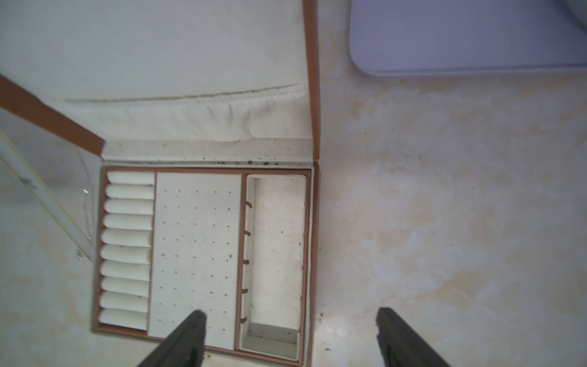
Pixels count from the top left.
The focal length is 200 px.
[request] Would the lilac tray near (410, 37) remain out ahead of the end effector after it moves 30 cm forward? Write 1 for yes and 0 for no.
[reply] 0
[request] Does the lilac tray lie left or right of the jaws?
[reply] It's right for the lilac tray.
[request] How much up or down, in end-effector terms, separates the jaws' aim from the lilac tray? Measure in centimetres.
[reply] Target offset 13.1 cm up.
